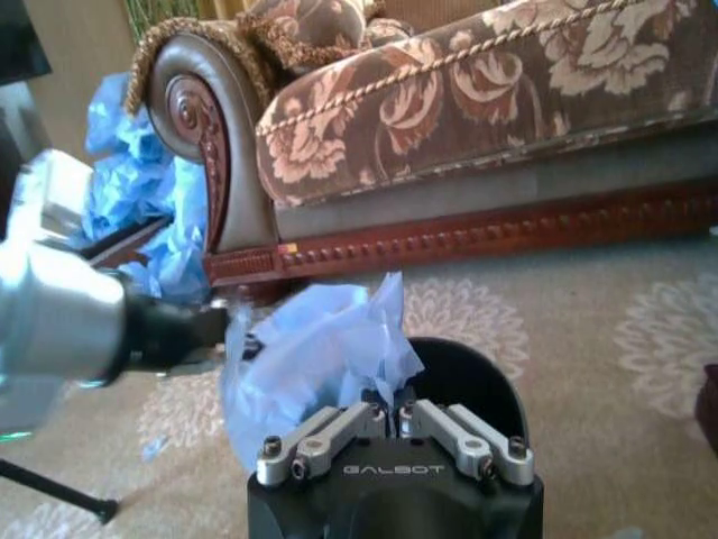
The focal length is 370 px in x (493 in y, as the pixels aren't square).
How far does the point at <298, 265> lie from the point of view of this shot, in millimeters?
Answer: about 1031 mm
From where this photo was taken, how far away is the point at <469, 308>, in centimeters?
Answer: about 90.2 cm
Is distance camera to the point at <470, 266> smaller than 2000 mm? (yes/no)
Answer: yes
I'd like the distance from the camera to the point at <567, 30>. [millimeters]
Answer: about 661 mm
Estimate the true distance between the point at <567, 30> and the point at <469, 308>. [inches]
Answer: about 18.7 in
